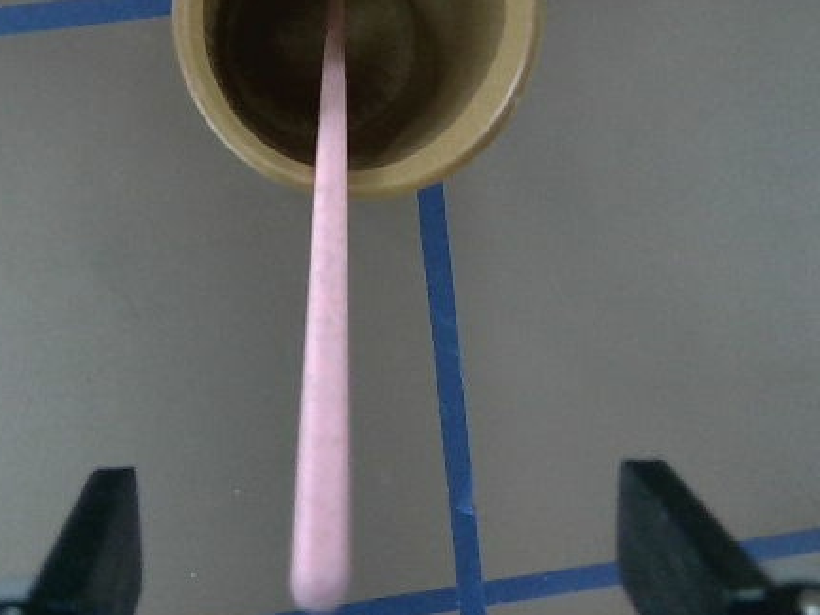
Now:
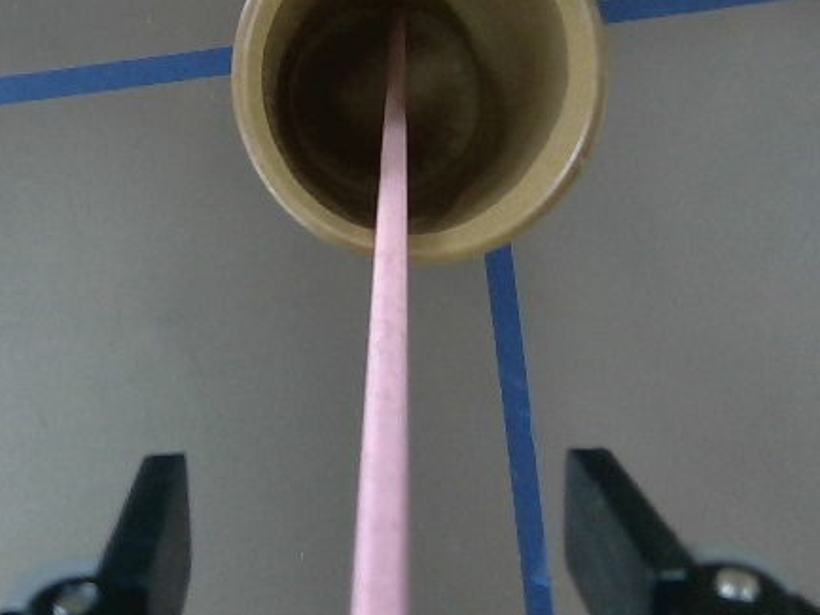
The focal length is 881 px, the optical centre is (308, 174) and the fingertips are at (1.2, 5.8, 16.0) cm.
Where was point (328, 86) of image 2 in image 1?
[266, 27]
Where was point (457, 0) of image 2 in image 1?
out of view
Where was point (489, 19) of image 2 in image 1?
out of view
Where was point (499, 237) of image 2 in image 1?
[435, 173]
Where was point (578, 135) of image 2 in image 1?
[514, 74]
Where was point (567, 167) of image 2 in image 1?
[502, 105]
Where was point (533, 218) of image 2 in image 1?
[468, 155]
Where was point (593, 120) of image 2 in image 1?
[528, 59]
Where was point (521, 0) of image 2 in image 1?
out of view
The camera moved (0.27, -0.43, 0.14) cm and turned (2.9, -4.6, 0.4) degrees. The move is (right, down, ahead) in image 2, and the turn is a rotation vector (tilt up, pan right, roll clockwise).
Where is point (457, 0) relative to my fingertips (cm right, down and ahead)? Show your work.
Match in image 1: out of view, so can't triangulate
Estimated depth: about 27.2 cm
Right of the camera = (x - centre x) * depth / focal length = (457 - 308) * 27.2 / 881 = 4.6 cm
Down from the camera = (y - centre y) * depth / focal length = (0 - 174) * 27.2 / 881 = -5.4 cm
Offset = (right, down, depth) - fingertips = (4.6, -5.4, 27.2) - (1.2, 5.8, 16.0) = (3.4, -11.2, 11.2) cm
Between the fingers? no
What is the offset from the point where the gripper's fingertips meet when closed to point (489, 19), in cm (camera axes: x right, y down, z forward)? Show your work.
Match in image 1: out of view, so can't triangulate
Estimated depth: about 25.8 cm
Right of the camera = (x - centre x) * depth / focal length = (489 - 308) * 25.8 / 881 = 5.3 cm
Down from the camera = (y - centre y) * depth / focal length = (19 - 174) * 25.8 / 881 = -4.5 cm
Offset = (right, down, depth) - fingertips = (5.3, -4.5, 25.8) - (1.2, 5.8, 16.0) = (4.1, -10.3, 9.8) cm
Between the fingers? no
